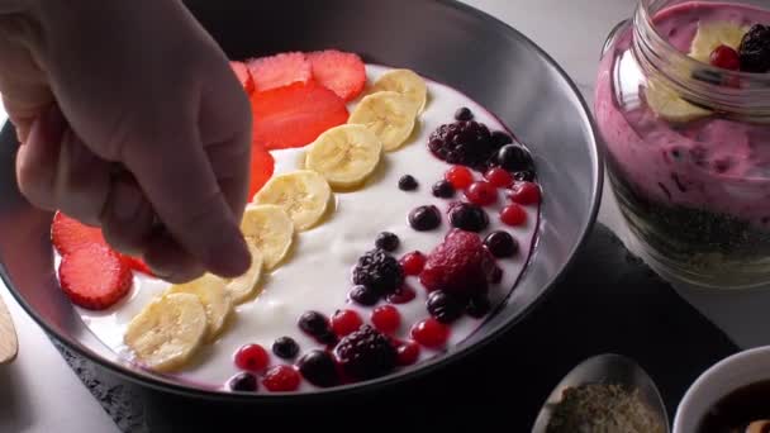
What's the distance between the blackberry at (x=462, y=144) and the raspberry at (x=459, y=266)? Around 7.0 centimeters.
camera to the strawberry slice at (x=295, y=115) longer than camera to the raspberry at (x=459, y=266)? Yes.
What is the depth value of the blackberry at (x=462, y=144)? Around 49.0 centimeters.
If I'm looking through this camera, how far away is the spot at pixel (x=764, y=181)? Around 40.4 centimeters.
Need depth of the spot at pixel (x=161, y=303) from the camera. Around 43.6 centimeters.
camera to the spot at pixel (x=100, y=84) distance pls Around 32.7 centimeters.
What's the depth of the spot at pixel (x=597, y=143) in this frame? Around 43.8 centimeters.
